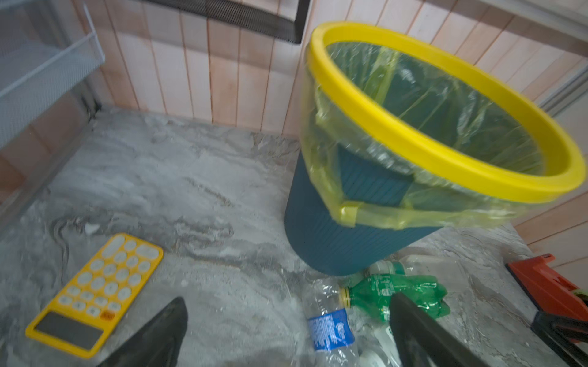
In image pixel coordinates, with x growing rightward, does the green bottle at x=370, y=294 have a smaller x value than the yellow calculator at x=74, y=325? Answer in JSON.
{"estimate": "no"}

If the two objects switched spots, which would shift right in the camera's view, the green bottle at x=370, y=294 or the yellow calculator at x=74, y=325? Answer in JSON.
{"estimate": "the yellow calculator"}

